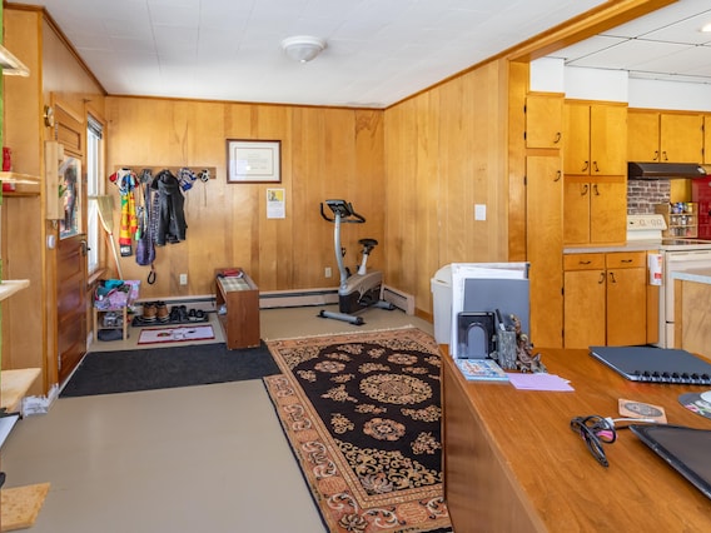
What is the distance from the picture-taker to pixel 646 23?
3.78 meters

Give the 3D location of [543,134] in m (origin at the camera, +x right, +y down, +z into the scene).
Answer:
(1.60, -1.12, 4.50)

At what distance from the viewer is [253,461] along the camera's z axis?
2.81m

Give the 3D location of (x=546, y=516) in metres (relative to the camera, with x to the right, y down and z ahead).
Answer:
(0.37, 0.49, 1.03)

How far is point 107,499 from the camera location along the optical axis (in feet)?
7.95

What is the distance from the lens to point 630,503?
1.05 meters

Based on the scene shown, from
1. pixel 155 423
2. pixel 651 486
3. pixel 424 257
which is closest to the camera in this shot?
pixel 651 486

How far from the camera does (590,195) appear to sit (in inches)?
202

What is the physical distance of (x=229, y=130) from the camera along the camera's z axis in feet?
21.7

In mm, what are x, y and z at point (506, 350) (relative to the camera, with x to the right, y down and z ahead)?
(545, 305, 1912)

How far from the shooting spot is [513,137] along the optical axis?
4.43m

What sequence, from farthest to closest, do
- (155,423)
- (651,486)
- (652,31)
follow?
(652,31) → (155,423) → (651,486)

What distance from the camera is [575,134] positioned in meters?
4.99

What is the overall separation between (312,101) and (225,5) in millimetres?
3329

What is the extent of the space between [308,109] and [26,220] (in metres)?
4.25

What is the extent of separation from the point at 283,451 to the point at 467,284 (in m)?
1.53

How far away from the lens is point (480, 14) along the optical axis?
11.7 ft

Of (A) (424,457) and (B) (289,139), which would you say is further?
(B) (289,139)

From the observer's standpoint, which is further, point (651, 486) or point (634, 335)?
point (634, 335)

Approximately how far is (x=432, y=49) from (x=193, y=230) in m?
3.73

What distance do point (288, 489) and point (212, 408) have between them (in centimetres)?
121

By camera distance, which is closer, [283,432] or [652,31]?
[283,432]

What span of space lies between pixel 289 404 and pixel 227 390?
58 centimetres
